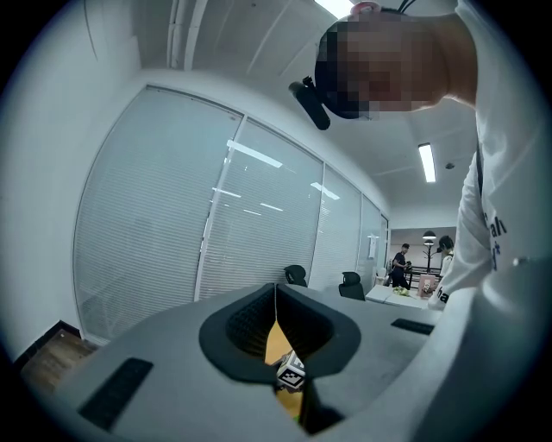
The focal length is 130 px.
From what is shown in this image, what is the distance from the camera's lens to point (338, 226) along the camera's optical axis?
1.703 meters

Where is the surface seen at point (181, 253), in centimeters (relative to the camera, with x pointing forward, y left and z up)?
(80.6, 67.9, -23.0)

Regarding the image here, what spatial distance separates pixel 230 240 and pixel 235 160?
0.677 metres

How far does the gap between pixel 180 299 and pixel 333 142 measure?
2706mm

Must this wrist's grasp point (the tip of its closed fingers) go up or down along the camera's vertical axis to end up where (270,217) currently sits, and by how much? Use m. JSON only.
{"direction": "up", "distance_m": 0.093}

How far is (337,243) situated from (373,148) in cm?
232.9

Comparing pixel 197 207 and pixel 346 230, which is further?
pixel 346 230

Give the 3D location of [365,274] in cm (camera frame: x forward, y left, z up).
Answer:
(218.0, -177.1, -104.4)

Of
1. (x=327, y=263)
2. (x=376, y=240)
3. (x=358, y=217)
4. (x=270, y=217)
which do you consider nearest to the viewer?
(x=270, y=217)

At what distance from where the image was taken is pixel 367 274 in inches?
88.94

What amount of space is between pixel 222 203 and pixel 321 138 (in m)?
1.683

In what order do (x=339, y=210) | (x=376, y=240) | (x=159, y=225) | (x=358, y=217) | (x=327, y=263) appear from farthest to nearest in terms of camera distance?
(x=376, y=240) > (x=358, y=217) > (x=339, y=210) > (x=327, y=263) > (x=159, y=225)

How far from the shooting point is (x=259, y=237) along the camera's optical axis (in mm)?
1116

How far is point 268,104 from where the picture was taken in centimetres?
123.9

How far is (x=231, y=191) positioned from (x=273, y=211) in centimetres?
41.5

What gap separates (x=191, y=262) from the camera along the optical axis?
836mm

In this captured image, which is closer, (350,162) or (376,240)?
(350,162)

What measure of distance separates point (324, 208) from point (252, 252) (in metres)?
1.032

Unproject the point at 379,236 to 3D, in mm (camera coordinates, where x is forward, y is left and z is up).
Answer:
(2582, -2425, -345)

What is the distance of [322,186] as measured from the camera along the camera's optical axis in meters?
1.555

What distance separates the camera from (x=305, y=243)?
1.376 meters

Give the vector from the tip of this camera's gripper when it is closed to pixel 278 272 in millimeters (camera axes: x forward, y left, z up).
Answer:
(1085, -14, -434)

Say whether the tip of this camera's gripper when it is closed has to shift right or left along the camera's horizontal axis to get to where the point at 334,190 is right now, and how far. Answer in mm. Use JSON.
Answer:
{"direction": "right", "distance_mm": 800}

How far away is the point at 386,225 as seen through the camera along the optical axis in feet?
10.038

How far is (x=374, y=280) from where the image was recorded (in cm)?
251.3

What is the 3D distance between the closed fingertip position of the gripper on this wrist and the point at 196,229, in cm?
96.2

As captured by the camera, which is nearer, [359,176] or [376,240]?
[359,176]
